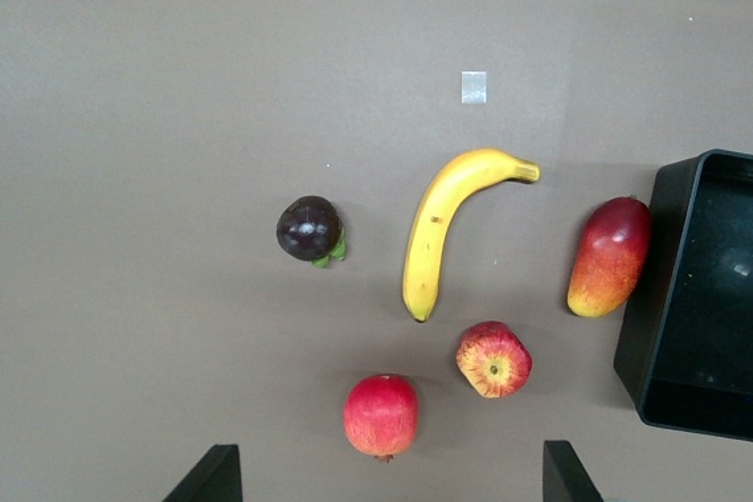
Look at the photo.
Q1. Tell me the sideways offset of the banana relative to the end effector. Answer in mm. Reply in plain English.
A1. My estimate is 57 mm to the right.

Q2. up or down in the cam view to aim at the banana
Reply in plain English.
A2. Move up in the image.

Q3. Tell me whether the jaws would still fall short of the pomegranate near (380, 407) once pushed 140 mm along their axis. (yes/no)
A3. Yes.

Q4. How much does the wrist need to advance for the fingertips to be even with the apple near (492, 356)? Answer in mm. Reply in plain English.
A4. Close to 312 mm.

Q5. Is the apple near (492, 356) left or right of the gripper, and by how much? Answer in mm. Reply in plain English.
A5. 71 mm to the right, roughly.

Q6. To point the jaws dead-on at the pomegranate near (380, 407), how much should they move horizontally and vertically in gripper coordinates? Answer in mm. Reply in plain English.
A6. Shift 35 mm to the left and 104 mm down.

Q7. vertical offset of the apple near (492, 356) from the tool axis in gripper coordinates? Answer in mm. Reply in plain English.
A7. The up/down move of the end effector in its own frame that lines it up with the apple near (492, 356) is 56 mm down.

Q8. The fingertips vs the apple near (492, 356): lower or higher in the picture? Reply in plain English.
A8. The fingertips are lower in the picture.

